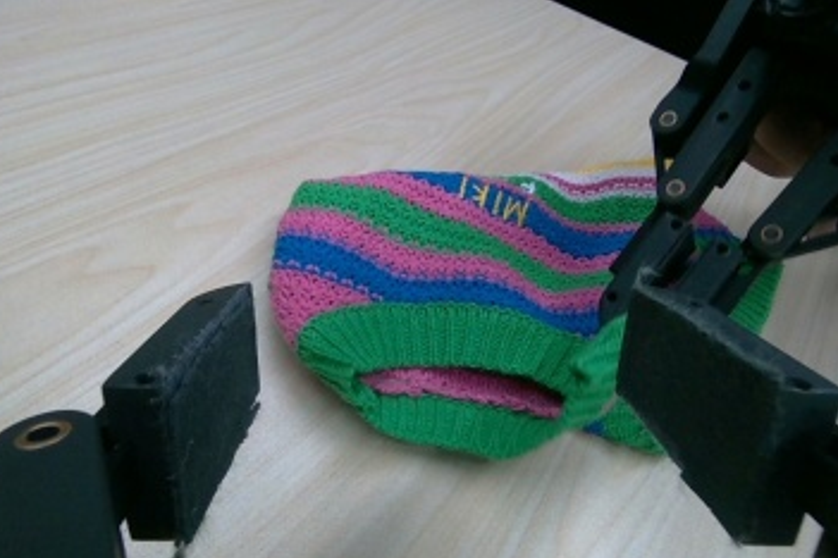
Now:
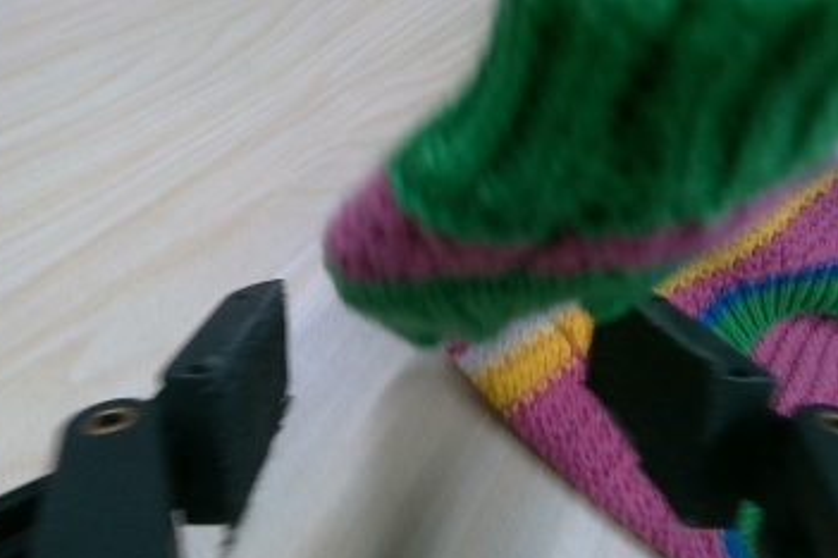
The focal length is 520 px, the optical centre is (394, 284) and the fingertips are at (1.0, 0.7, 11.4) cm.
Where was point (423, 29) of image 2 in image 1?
[463, 45]
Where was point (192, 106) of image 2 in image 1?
[275, 70]
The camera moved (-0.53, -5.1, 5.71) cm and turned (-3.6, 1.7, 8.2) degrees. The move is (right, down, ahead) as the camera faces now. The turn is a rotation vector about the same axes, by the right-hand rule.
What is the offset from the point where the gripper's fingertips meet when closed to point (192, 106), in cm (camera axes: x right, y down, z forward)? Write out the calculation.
Match in image 1: (275, 70)
Lens distortion: small
Corrected for the turn = (275, 70) rotated by (3.6, -1.7, -8.2) degrees = (222, 50)
Shift in y = 50 - 106 = -56 px
Pixels from centre = 50 - 284 = -234 px
Depth = (focal length * move down - pixels from centre * move ahead) / shift = (520 * (-5.1) - (-234) * 5.71) / (-56) = (-2652 - (-1336.14)) / (-56) = -1315.86 / (-56) = 23.5 cm
Right of the camera = (x - centre x) * depth / focal length = (192 - 394) * 23.5 / 520 = -9.1 cm
Down from the camera = (y - centre y) * depth / focal length = (106 - 284) * 23.5 / 520 = -8.0 cm
Offset = (right, down, depth) - fingertips = (-9.1, -8.0, 23.5) - (1.0, 0.7, 11.4) = (-10.1, -8.7, 12.1) cm
Between the fingers? no
